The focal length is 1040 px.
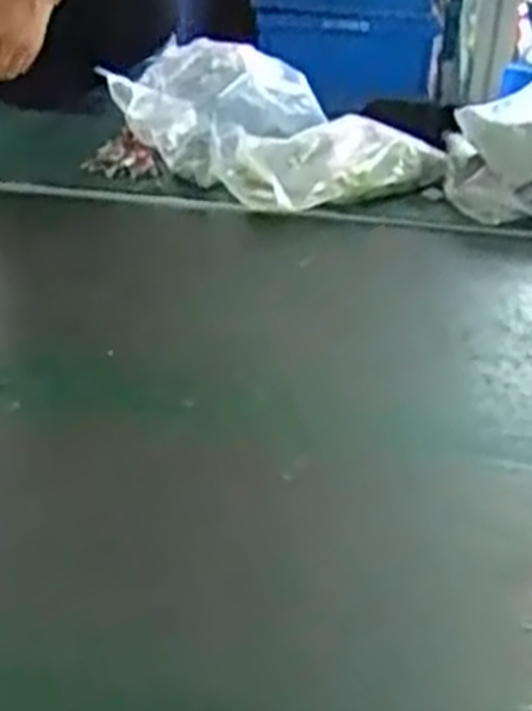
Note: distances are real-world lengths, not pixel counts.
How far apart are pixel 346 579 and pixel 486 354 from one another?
0.33 metres

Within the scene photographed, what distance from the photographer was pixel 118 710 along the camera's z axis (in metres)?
0.67

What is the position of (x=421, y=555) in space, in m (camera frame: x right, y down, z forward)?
(0.104, 0.134, 0.699)

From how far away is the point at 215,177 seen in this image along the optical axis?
1.27 meters

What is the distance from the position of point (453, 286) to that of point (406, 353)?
16.7 cm

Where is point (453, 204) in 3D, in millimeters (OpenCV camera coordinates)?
(214, -172, 1215)

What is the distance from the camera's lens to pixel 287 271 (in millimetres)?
1058

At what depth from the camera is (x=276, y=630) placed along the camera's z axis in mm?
674

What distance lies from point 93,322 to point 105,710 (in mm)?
386

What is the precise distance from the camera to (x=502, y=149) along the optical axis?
1231mm

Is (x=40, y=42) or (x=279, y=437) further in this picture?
(x=40, y=42)

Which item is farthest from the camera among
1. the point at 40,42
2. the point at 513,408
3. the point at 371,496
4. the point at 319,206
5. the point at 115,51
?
the point at 115,51

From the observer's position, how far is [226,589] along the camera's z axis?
2.345 ft

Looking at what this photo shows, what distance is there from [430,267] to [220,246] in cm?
22.2

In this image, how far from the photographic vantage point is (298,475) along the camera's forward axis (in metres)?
0.75

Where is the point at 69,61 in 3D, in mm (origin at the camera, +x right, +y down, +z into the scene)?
(-275, -409, 1466)

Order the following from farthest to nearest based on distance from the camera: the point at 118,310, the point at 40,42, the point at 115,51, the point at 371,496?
the point at 115,51
the point at 40,42
the point at 118,310
the point at 371,496

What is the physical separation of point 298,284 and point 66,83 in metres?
0.67

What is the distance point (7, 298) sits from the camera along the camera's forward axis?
3.325 feet

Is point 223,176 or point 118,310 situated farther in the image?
point 223,176

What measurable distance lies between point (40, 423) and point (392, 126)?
656 mm

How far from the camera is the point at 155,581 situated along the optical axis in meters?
0.74

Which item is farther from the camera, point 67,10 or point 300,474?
point 67,10
